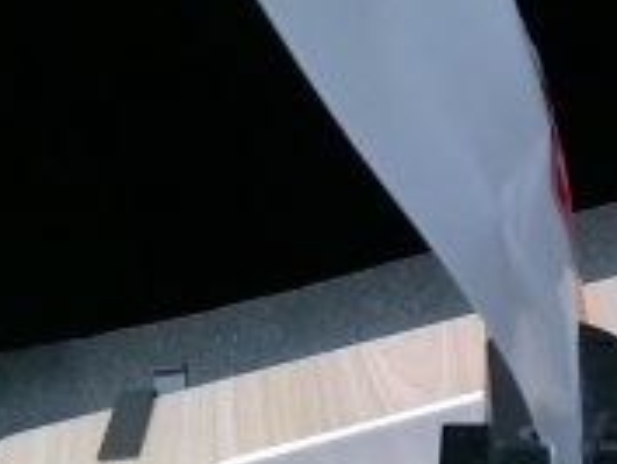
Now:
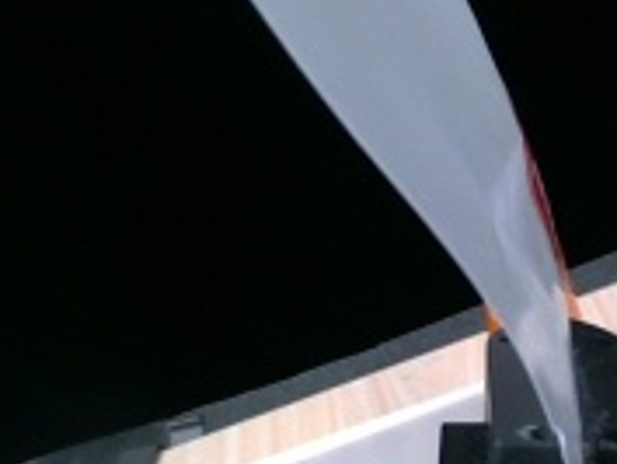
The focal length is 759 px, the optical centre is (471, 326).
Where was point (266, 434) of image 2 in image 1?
[257, 390]
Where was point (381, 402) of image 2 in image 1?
[365, 373]
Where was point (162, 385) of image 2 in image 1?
[82, 304]
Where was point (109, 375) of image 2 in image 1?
[27, 289]
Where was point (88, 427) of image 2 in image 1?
out of view
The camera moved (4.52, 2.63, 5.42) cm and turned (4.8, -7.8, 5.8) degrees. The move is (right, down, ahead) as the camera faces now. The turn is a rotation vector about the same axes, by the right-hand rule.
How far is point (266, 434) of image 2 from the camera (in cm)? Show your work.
Match in image 1: (257, 390)
Lens distortion: small
Without the rotation = (257, 390) rotated by (-4.8, 7.8, -5.8) degrees = (374, 468)
Disparity in x = 374 − 266 = 108 px
Pixels from centre = 374 − 471 = -97 px
Depth = (focal length × move right − pixels from centre × move ahead) / disparity = (759 × 4.52 − (-97) × 5.42) / 108 = (3430.68 − (-525.74)) / 108 = 3956.42 / 108 = 36.6 cm
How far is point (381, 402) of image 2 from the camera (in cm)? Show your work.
Match in image 1: (365, 373)
Lens distortion: small
Without the rotation = (365, 373) rotated by (-4.8, 7.8, -5.8) degrees = (477, 442)
Disparity in x = 477 − 381 = 96 px
Pixels from centre = 477 − 471 = 6 px
Depth = (focal length × move right − pixels from centre × move ahead) / disparity = (759 × 4.52 − 6 × 5.42) / 96 = (3430.68 − 32.52) / 96 = 3398.16 / 96 = 35.4 cm
